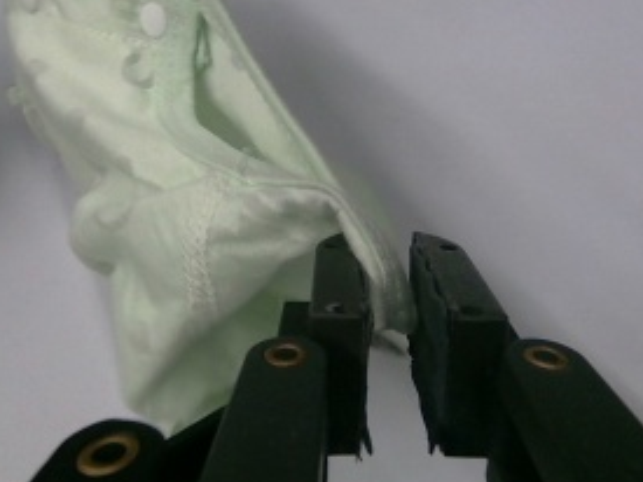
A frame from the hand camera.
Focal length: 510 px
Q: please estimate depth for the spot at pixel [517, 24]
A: 23.8 cm.
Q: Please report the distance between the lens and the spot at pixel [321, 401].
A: 6.2 cm.
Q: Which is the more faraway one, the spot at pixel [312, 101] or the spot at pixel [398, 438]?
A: The spot at pixel [312, 101].
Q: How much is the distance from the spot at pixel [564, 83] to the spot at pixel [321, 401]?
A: 20.5 cm.
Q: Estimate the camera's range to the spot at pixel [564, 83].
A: 21.5 cm.
